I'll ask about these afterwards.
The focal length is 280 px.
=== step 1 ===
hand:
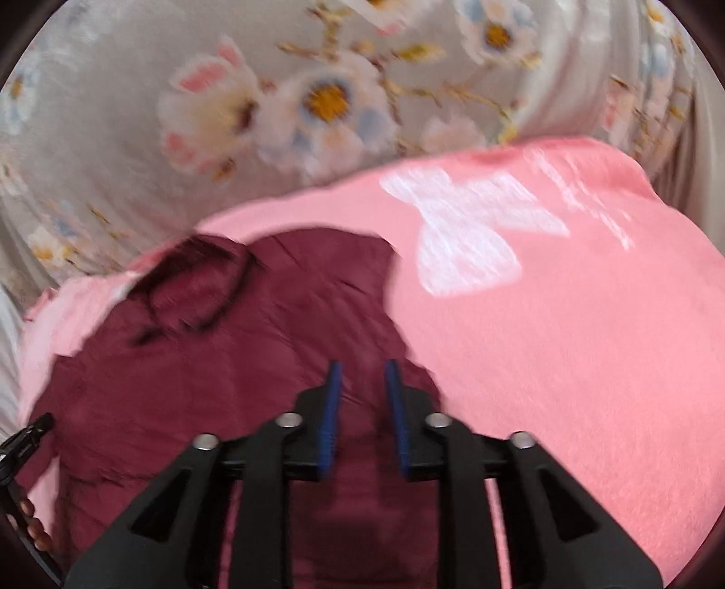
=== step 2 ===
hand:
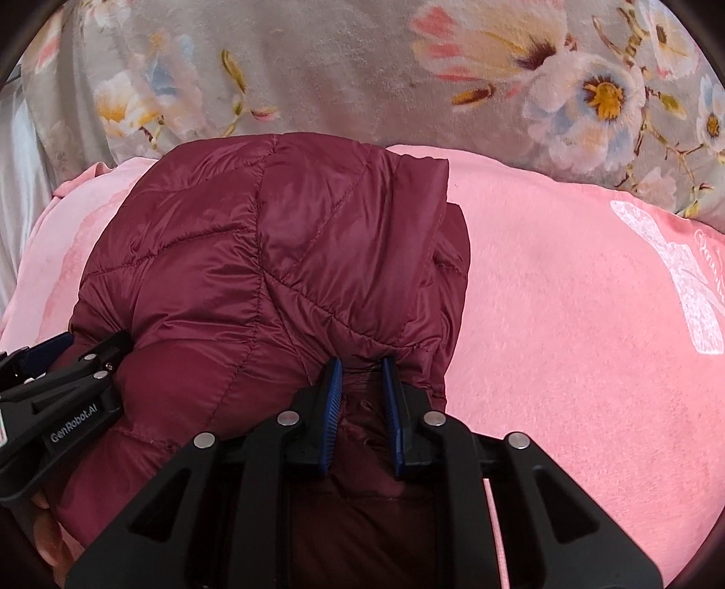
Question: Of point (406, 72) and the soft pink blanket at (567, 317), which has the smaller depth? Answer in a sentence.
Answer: Between point (406, 72) and the soft pink blanket at (567, 317), the one that comes first in depth is the soft pink blanket at (567, 317).

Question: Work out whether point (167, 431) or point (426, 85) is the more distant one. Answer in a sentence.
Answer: Given point (167, 431) and point (426, 85), the farther one from the lens is point (426, 85).

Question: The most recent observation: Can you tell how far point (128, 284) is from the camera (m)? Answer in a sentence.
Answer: The depth at point (128, 284) is 0.116 metres.

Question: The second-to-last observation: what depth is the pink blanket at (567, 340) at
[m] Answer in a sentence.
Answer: From where the picture was taken, the pink blanket at (567, 340) is about 0.179 metres away.

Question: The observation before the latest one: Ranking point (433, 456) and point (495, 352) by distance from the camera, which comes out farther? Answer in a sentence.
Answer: Looking at point (433, 456) and point (495, 352), the one further back is point (495, 352).

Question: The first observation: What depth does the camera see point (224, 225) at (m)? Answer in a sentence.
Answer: From where the picture was taken, point (224, 225) is about 0.408 metres away.

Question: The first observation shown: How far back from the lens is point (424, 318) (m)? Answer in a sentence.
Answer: Measured from the camera, point (424, 318) is 0.231 metres away.

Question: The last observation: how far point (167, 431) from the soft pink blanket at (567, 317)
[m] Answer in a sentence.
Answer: The actual distance between point (167, 431) and the soft pink blanket at (567, 317) is close to 0.225 metres.

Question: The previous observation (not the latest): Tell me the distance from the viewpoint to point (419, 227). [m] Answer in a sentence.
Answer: The depth of point (419, 227) is 0.318 metres.

